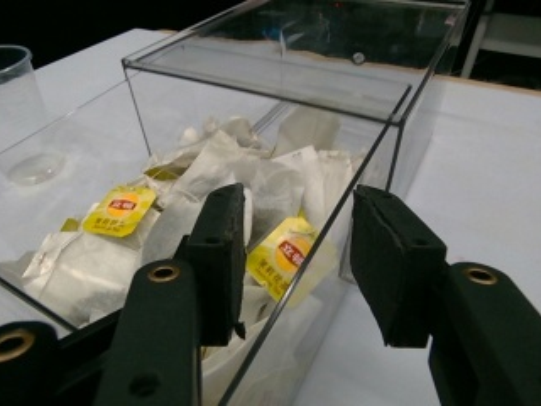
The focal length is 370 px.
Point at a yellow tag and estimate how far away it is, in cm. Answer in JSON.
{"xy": [115, 215], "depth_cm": 17.6}
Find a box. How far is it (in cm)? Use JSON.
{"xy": [284, 97], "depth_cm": 16.1}
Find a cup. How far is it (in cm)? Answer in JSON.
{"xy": [5, 93], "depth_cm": 25.8}
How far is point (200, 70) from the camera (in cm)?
24.9
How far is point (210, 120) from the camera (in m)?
0.21
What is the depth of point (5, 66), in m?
0.29
